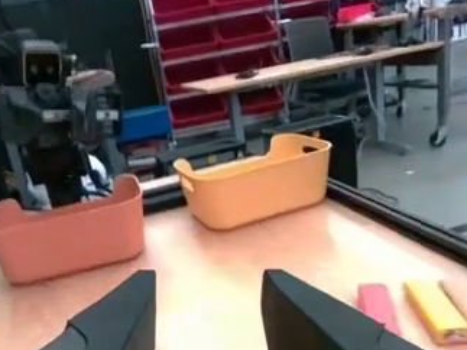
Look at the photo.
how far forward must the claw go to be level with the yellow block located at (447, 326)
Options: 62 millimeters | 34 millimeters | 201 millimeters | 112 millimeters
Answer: 201 millimeters
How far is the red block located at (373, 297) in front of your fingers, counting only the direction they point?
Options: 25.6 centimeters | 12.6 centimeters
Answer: 25.6 centimeters
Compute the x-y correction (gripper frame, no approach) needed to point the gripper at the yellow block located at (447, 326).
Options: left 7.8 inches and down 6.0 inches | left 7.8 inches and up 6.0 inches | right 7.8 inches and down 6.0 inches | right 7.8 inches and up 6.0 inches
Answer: right 7.8 inches and down 6.0 inches
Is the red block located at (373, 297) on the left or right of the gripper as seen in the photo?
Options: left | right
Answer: right
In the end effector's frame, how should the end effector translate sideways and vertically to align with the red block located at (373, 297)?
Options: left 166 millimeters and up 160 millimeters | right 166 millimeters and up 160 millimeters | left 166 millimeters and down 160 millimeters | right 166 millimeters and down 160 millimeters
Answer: right 166 millimeters and down 160 millimeters
